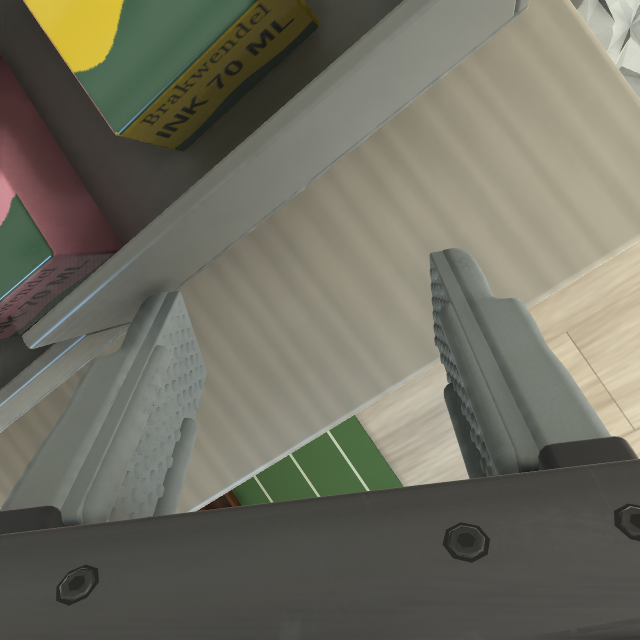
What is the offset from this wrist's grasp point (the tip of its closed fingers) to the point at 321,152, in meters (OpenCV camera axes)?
(0.003, -0.038, -0.025)

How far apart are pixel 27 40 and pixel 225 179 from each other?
0.102 meters

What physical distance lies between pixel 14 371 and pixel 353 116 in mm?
140

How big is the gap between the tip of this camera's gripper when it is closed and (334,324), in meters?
0.075

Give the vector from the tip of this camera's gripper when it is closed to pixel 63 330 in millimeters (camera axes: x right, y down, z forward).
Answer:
(-58, 4, -25)

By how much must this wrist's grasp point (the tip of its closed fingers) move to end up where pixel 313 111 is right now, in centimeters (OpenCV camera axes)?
(0.1, -3.7, -5.2)

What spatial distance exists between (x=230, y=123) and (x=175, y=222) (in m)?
0.050

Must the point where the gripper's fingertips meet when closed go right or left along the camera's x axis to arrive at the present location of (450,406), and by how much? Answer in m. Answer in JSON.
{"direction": "right", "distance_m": 0.032}

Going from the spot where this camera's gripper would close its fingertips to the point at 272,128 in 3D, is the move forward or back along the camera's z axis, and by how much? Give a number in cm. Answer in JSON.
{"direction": "back", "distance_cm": 5.1}

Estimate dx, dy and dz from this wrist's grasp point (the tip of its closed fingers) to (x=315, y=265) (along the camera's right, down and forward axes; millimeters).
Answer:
(1, -21, 73)

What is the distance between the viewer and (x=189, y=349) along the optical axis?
0.482 ft

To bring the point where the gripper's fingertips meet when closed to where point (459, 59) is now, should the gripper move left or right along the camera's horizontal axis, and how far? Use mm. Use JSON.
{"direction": "right", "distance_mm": 35}

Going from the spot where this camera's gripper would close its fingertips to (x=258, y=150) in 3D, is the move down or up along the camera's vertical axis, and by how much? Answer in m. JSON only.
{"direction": "up", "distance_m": 0.031}

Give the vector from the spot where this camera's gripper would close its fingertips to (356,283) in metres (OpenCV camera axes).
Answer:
(0.017, -0.013, 0.069)

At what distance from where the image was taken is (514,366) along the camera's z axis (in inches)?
3.80

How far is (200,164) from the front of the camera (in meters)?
0.152

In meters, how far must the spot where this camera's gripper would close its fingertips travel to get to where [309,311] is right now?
0.077

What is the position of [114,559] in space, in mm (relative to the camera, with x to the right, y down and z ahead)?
(-24, 28, 64)

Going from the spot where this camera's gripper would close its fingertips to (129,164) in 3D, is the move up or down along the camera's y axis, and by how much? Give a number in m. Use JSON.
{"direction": "up", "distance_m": 0.043}

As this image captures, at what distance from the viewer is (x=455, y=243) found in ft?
0.688
